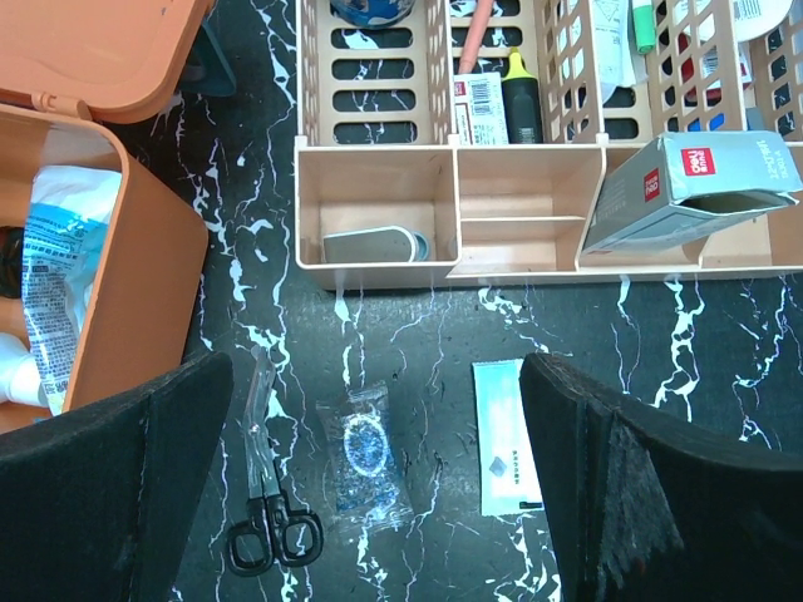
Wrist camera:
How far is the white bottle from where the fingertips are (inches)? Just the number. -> 9.8
